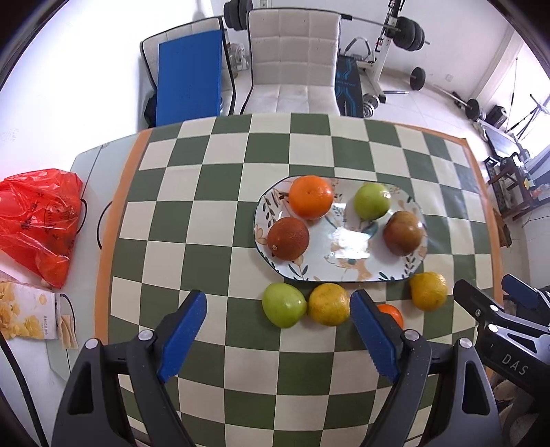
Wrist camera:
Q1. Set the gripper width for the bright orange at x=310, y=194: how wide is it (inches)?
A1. 2.4 in

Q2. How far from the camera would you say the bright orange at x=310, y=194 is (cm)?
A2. 26.9 cm

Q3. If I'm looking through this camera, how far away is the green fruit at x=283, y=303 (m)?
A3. 0.242 m

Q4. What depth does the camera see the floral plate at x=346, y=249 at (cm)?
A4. 29.6 cm

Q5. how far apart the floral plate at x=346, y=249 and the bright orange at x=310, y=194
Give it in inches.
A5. 3.8 in

